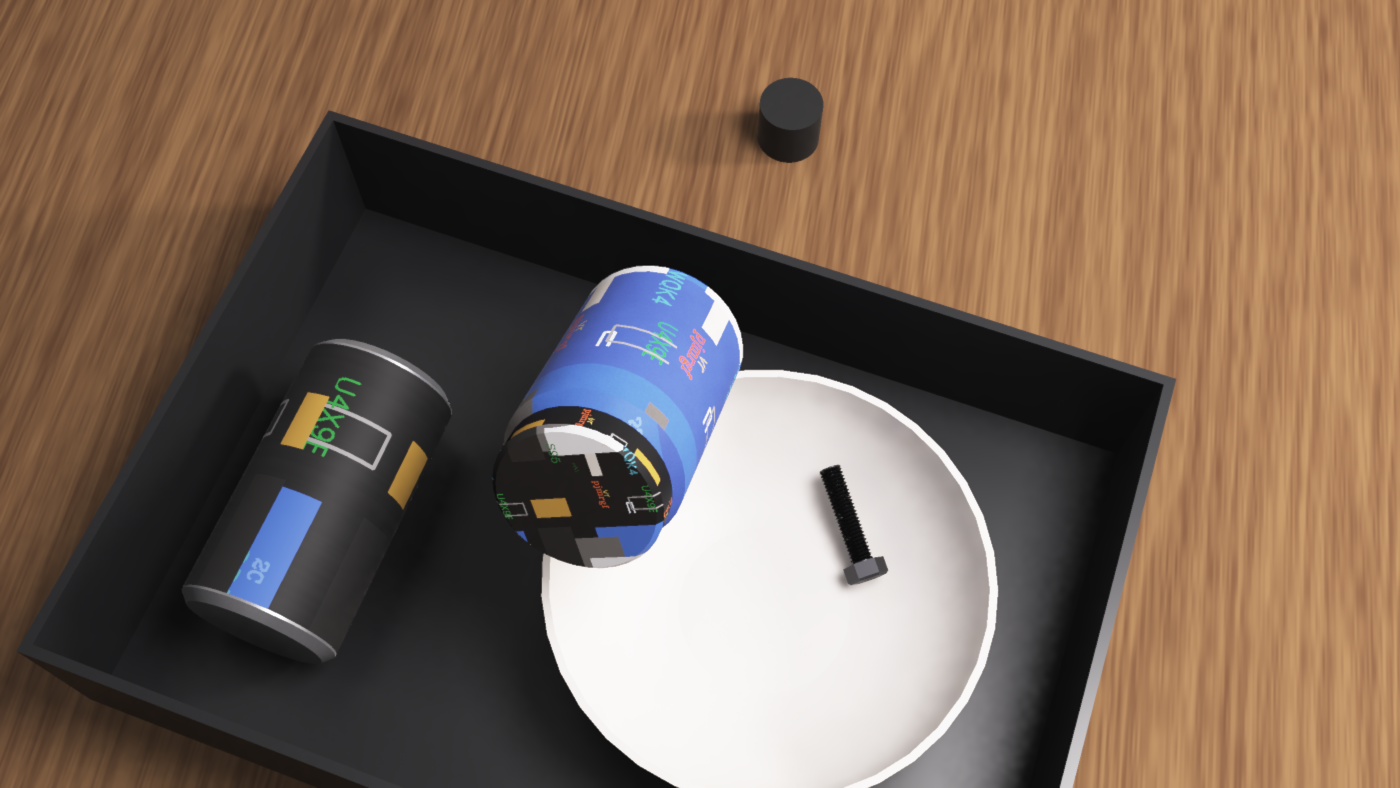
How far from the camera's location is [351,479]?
590 millimetres

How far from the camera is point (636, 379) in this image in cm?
51.7

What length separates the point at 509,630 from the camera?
0.627m

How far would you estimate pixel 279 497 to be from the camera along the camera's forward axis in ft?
1.907

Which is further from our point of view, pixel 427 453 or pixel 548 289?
pixel 548 289

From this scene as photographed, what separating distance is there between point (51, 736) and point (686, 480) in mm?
298

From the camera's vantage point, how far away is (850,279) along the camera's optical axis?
61.8cm

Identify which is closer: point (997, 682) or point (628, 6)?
point (997, 682)

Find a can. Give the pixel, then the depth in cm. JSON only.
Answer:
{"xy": [320, 501], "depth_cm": 58.3}

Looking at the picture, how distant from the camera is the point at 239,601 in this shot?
0.563 m

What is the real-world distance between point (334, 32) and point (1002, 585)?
1.433ft

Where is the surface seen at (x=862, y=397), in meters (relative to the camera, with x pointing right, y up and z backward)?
(0.068, -0.001, -0.618)

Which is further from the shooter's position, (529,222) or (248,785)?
(529,222)

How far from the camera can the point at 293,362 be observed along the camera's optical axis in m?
0.680

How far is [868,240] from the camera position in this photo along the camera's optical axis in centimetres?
71.3

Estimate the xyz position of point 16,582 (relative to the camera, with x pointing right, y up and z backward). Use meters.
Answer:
(-0.295, -0.081, -0.637)

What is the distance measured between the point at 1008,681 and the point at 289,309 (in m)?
0.356

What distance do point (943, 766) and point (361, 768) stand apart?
0.237m

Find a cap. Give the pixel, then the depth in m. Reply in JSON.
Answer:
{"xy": [790, 120], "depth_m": 0.709}
